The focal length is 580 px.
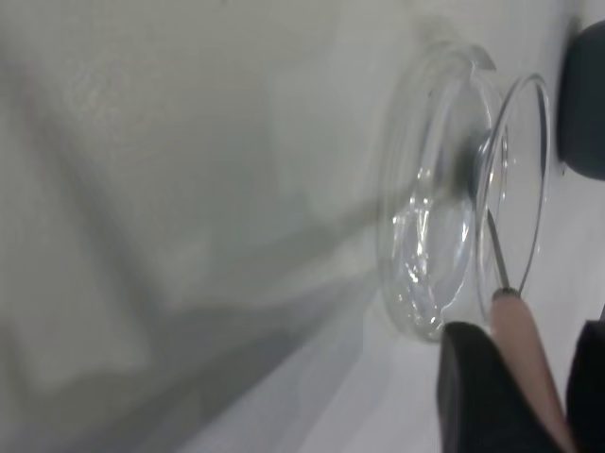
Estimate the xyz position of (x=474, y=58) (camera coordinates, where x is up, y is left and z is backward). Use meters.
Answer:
(0.062, -0.058, -0.206)

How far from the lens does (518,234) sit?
0.29 meters

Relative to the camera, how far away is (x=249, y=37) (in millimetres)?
104

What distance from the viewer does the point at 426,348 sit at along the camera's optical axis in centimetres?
20.3

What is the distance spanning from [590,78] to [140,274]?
0.30 meters

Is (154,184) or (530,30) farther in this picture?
(530,30)

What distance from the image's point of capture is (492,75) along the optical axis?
0.23m

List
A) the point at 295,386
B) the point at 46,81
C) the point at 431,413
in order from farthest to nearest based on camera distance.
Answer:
the point at 431,413 > the point at 295,386 > the point at 46,81

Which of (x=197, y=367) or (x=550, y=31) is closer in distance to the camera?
(x=197, y=367)

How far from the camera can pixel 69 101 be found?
76 millimetres

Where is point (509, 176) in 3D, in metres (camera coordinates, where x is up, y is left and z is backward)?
(0.026, -0.091, -0.265)

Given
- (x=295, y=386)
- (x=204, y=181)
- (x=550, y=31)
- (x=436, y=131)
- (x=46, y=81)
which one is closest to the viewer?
(x=46, y=81)

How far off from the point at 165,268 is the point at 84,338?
0.056 ft

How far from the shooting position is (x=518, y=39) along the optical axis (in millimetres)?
250

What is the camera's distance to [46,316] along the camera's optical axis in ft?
0.25

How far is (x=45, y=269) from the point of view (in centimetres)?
7.6

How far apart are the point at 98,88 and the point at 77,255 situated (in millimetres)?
23

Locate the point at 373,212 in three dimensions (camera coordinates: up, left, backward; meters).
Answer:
(0.006, -0.017, -0.155)

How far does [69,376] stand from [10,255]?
0.02 m

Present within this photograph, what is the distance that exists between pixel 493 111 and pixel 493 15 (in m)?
0.04

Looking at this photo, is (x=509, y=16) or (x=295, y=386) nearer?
(x=295, y=386)

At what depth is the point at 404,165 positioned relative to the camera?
0.548ft
